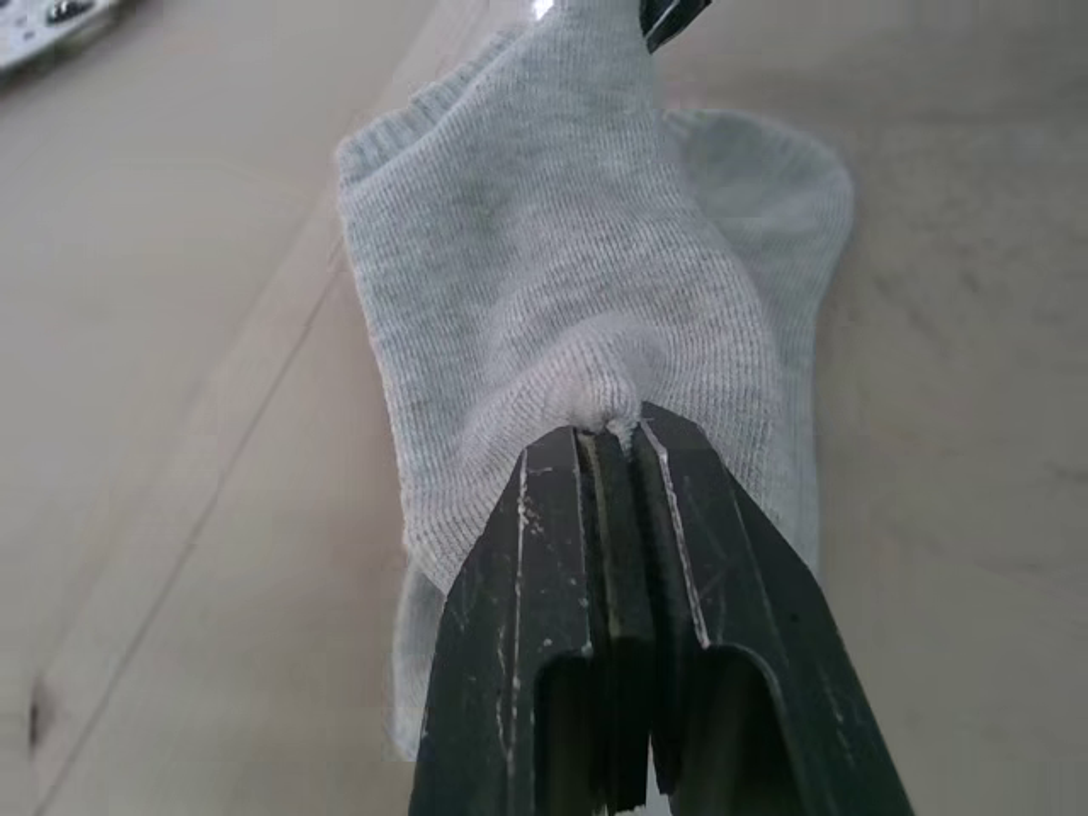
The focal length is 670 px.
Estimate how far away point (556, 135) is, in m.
0.149
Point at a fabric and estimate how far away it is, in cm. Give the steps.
Pixel: (575, 254)
Edge pixels: (385, 389), (811, 345)
Span in the image = √((811 - 385)² + (389 - 345)²) = 428 px
Physical span ≈ 9.3 cm
Depth = focal length × physical span / span in the image = 670 × 9.3 / 428 = 14.6 cm
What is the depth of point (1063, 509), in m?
0.125
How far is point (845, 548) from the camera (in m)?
0.129
